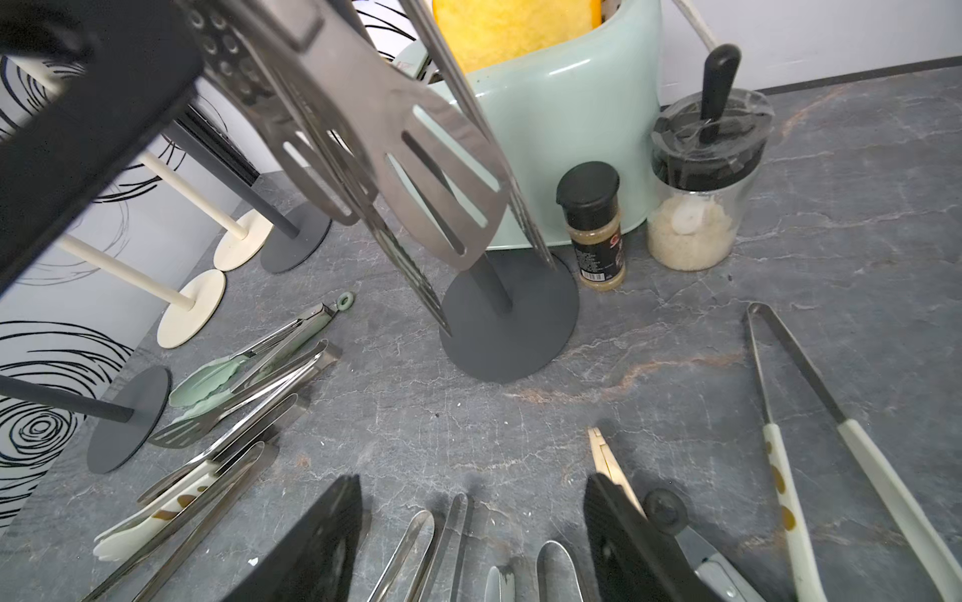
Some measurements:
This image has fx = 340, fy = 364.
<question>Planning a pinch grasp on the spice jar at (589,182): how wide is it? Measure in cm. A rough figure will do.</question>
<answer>4 centimetres.</answer>
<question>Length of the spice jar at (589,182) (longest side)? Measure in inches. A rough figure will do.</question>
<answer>4 inches.</answer>
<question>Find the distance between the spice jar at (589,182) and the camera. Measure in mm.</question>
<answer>226 millimetres.</answer>
